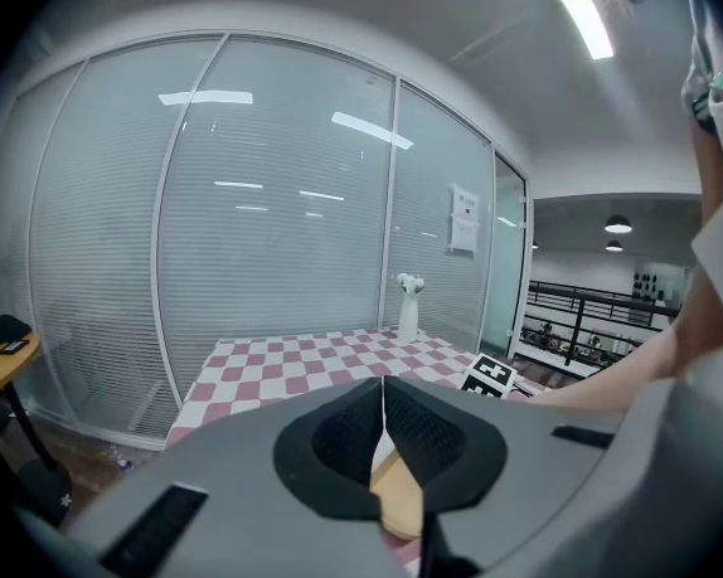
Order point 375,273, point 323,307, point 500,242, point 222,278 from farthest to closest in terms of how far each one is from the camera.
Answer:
point 500,242
point 375,273
point 323,307
point 222,278

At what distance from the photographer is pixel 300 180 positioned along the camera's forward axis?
2.542 feet

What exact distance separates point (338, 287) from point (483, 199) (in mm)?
1365

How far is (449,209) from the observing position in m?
1.14

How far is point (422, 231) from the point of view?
107.7cm

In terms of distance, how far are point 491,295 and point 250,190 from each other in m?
1.99

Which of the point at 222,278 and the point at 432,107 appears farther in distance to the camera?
the point at 432,107

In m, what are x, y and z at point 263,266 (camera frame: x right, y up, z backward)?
(-0.427, 0.095, -0.784)

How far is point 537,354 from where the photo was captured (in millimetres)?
1850

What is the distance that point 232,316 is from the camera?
2.492 ft

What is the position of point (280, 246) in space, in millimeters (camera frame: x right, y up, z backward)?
(-361, 186, -798)

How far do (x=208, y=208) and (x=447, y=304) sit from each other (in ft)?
4.83

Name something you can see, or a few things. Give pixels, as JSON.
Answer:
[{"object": "container", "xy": [397, 504]}]

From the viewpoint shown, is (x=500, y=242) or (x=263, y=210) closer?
(x=263, y=210)

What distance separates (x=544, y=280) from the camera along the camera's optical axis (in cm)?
441.0

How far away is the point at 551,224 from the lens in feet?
12.77

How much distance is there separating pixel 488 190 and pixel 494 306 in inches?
43.53

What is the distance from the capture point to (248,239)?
0.74m
